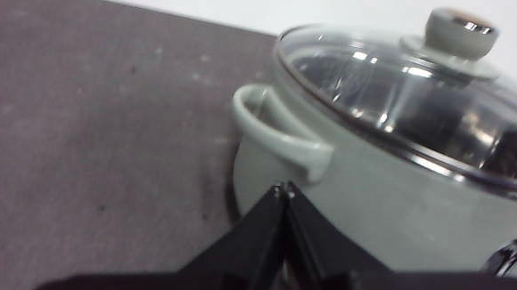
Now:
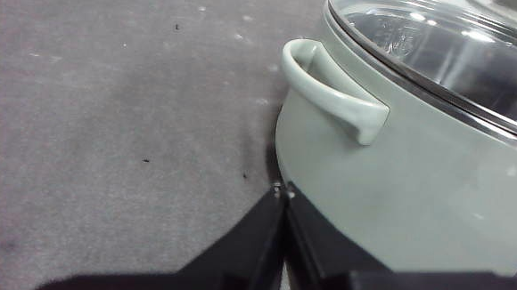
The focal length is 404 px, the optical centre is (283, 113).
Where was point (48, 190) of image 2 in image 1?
[0, 245]
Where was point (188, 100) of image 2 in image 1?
[145, 144]
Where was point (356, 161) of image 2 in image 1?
hidden
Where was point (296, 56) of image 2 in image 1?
[247, 102]
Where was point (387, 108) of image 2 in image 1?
[332, 149]
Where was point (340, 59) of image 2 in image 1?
[289, 102]
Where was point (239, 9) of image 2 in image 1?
[196, 50]
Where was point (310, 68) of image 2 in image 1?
[261, 112]
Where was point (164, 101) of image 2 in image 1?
[121, 146]
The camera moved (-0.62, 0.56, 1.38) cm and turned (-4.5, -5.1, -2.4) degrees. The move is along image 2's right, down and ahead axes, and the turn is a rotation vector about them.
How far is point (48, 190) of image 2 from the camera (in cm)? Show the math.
Match in image 1: (0, 245)
Lens distortion: small
Corrected for the turn = (0, 245) rotated by (4.5, 5.1, 2.4) degrees = (51, 194)
Shift in y = 194 - 190 = 4 px, too small to triangulate
Depth by eye ≈ 25.2 cm
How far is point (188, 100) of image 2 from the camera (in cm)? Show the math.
Match in image 1: (145, 144)
Lens distortion: small
Corrected for the turn = (145, 144) rotated by (4.5, 5.1, 2.4) degrees = (184, 107)
Shift in y = 107 - 100 = 7 px, too small to triangulate
Depth by eye ≈ 37.3 cm
